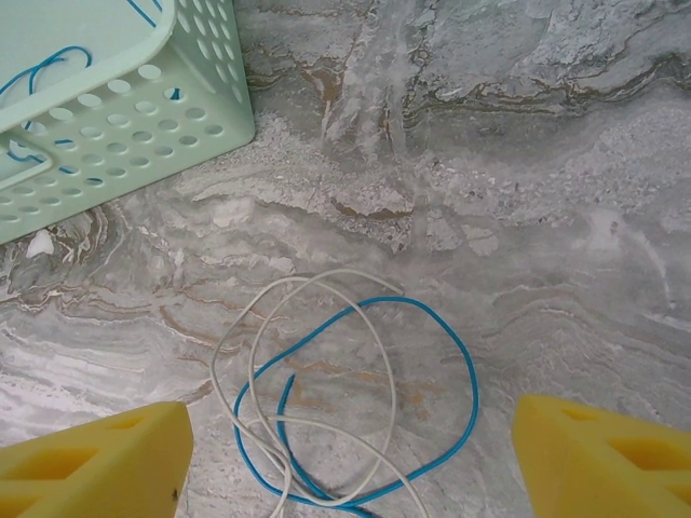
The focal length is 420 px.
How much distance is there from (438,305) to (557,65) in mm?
122

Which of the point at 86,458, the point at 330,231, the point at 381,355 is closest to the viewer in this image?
the point at 86,458

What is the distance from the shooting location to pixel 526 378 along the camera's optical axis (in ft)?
0.520

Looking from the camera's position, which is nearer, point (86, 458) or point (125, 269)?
point (86, 458)

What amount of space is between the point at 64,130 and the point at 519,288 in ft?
0.656

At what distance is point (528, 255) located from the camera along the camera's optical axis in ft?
0.560

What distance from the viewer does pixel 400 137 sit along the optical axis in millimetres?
203

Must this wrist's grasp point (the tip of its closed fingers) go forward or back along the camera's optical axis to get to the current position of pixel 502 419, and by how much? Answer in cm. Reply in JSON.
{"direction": "forward", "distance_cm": 6.4}

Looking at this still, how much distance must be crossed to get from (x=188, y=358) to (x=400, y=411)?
0.105 metres

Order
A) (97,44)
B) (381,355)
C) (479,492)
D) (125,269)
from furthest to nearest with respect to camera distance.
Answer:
(97,44), (125,269), (381,355), (479,492)

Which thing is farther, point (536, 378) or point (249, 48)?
point (249, 48)

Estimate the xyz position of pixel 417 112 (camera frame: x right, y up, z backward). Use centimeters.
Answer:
(3.4, 7.1, -20.4)

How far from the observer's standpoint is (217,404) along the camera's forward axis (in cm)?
19.2

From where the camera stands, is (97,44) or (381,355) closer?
(381,355)

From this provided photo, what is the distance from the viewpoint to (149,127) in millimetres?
191

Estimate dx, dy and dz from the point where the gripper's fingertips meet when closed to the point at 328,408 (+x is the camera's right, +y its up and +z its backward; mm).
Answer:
(-9, -27, -84)

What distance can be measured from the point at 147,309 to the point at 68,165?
79 millimetres

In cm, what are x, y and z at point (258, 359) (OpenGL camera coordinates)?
(-4.0, -4.6, -19.3)

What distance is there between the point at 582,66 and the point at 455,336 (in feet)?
0.437

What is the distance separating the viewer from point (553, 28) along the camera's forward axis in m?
0.195

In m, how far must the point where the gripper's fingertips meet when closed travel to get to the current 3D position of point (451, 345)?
0.087

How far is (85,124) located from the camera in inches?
6.94

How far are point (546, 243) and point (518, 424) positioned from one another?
98 millimetres

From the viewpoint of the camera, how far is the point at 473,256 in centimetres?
17.7

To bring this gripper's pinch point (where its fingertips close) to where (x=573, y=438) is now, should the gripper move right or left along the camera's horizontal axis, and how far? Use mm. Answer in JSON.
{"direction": "right", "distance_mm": 37}

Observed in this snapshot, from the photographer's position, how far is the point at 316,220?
0.667 ft

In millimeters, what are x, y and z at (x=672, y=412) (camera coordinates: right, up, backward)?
(111, -52, -143)
